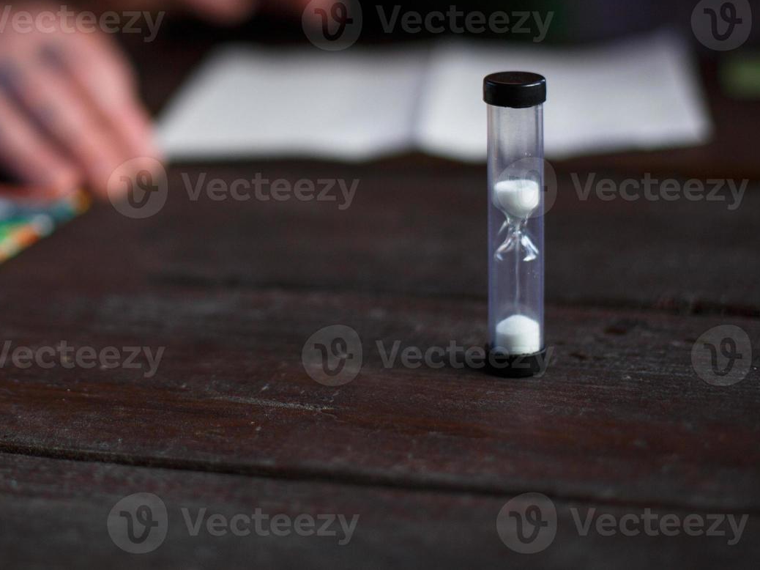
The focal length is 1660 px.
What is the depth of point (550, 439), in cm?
45.4
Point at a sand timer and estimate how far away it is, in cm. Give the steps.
Location: (514, 224)
Opposite edges: (514, 72), (517, 376)
Size in the image = √((517 - 514)² + (376 - 72)²) = 304 px
Actual size ≈ 8.9 cm
Depth = focal length · actual size / size in the image = 1660 · 8.9 / 304 = 48.6 cm
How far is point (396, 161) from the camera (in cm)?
66.0
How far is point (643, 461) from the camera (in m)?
0.444
